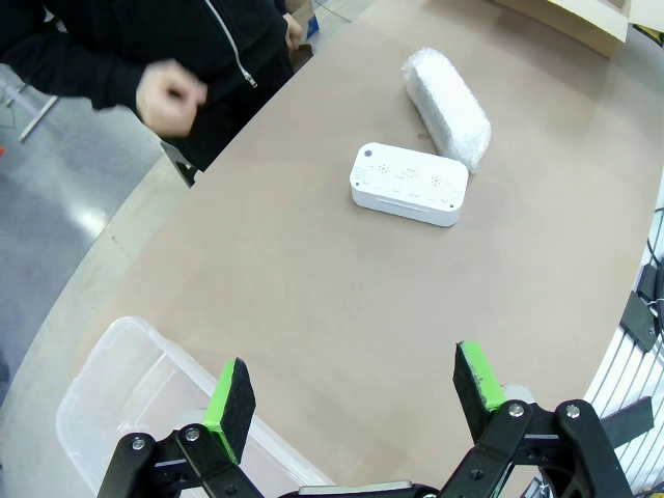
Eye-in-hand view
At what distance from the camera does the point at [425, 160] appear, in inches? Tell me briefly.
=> The z-distance from the camera to the point at [425, 160] is 16.9 inches.
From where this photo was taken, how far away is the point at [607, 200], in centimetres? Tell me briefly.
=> The camera sees the point at [607, 200] at a depth of 42.2 centimetres.
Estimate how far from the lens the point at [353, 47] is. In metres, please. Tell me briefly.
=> The estimated depth of the point at [353, 47] from the camera is 0.571 metres.
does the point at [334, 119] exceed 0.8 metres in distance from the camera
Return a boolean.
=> False
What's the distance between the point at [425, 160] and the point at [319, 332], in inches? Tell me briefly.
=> Measured point to point, the point at [425, 160] and the point at [319, 332] are 9.5 inches apart.
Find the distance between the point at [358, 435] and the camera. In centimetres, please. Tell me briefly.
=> Measured from the camera, the point at [358, 435] is 38.9 centimetres away.
